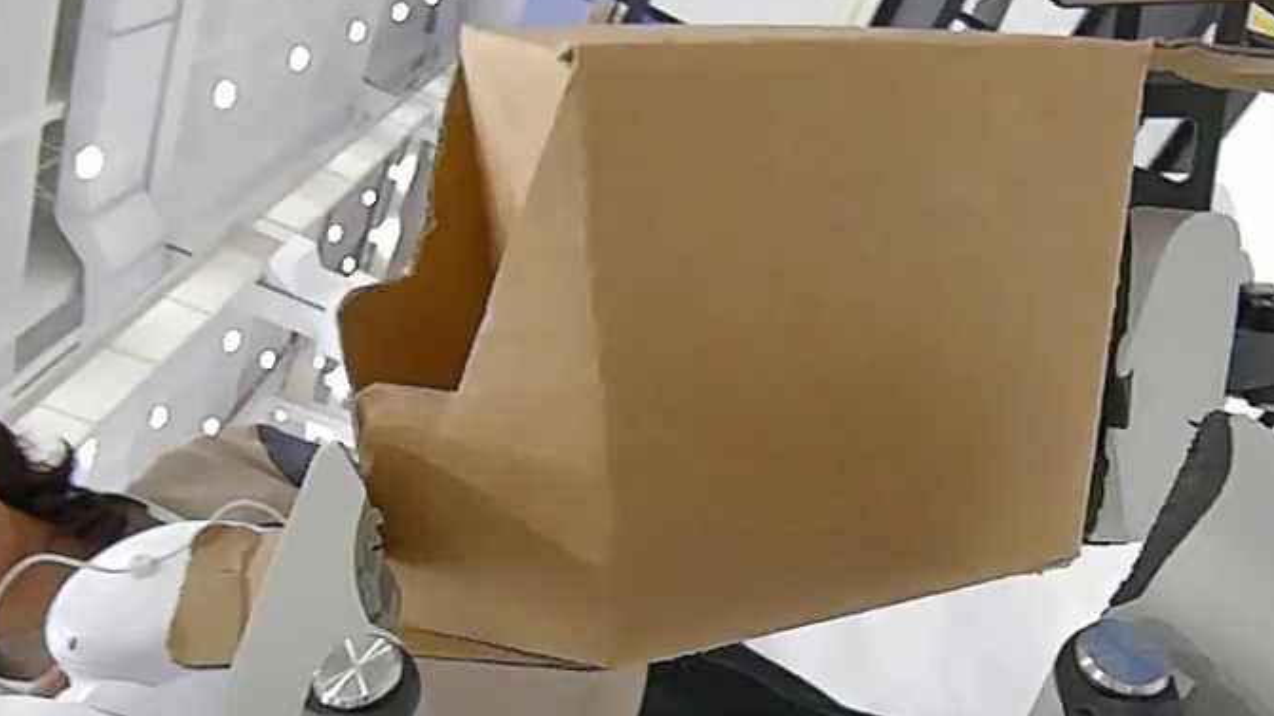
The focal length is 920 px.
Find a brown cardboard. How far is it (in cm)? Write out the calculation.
Location: (745, 337)
Edges: (909, 597), (917, 35)
Size in the image = sqrt((917 - 909)**2 + (597 - 35)**2) = 562 px
True size ~ 8.0 cm
Depth = focal length * true size / size in the image = 920 * 8.0 / 562 = 13.1 cm
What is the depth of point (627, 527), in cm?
12.4
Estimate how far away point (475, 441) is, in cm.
12.5
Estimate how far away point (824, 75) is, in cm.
11.4
